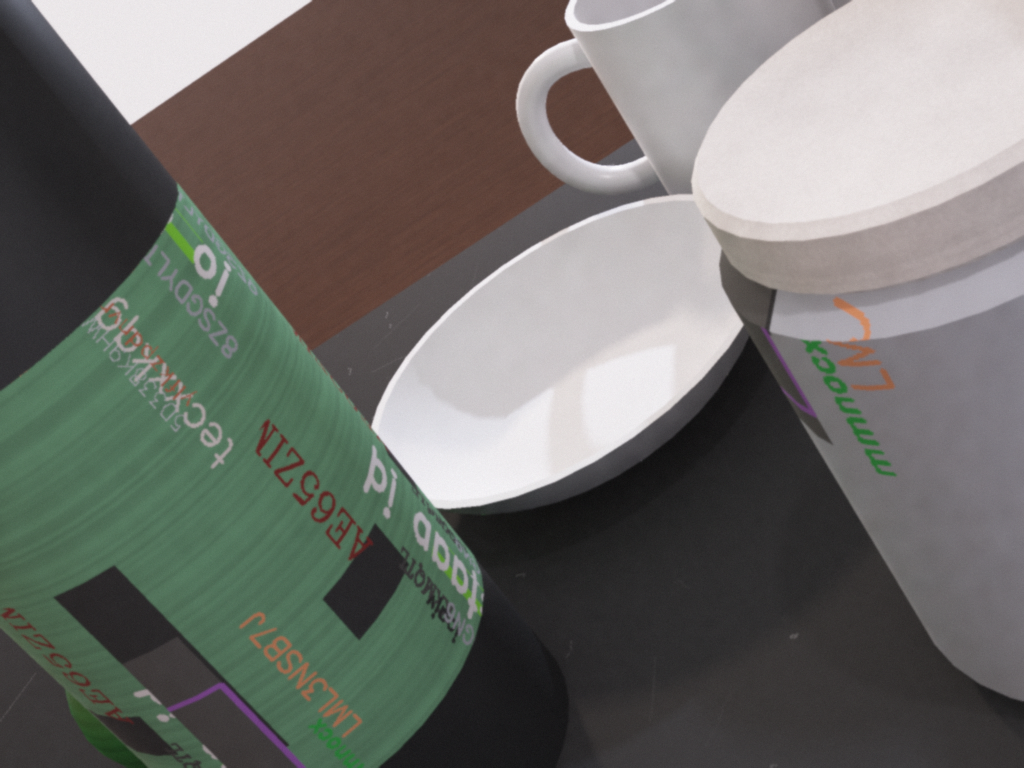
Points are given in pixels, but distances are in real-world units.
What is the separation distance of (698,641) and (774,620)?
0.065 ft

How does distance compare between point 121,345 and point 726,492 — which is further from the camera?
point 726,492

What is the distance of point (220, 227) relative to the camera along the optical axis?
3479mm

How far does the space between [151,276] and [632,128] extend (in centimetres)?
24.1

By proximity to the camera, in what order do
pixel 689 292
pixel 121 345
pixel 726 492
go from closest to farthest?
pixel 121 345 < pixel 726 492 < pixel 689 292

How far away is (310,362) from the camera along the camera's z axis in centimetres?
31.3

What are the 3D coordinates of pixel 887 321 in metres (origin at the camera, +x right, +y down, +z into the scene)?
(0.058, -0.010, 0.226)

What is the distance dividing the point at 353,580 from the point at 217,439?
0.044 m

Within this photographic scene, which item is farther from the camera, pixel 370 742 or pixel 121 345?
pixel 370 742

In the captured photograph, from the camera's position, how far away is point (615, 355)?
0.462 metres

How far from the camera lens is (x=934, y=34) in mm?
248

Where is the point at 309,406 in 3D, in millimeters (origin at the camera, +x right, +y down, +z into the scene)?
(-42, 5, 302)

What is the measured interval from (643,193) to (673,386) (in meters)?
0.137

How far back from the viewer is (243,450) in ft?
0.936

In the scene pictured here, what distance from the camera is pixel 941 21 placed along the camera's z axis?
25.1cm

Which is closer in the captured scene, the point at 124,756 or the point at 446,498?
the point at 124,756

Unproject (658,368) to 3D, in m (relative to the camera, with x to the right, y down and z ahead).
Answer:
(0.044, -0.005, 0.443)

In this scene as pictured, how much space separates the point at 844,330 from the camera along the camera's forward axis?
0.232 meters

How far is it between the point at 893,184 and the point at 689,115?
0.792 ft

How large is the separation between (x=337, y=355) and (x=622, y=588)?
0.782 feet

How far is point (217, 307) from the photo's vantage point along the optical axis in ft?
0.939

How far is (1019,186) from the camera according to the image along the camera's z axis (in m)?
0.211

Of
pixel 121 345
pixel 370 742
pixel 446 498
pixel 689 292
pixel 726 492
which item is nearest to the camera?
pixel 121 345
